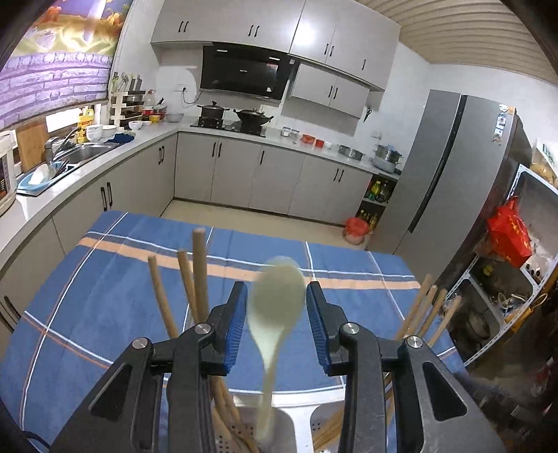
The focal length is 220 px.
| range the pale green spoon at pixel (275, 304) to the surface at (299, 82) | 2.19 meters |
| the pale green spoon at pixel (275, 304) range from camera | 0.13 meters |
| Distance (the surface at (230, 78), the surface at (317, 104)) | 0.99 meters |
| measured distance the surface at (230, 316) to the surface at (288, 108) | 2.45 meters |
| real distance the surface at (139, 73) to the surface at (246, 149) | 1.39 meters |
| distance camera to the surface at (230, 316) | 0.09 meters |
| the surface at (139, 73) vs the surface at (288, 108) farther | the surface at (288, 108) |
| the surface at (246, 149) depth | 1.81 meters |
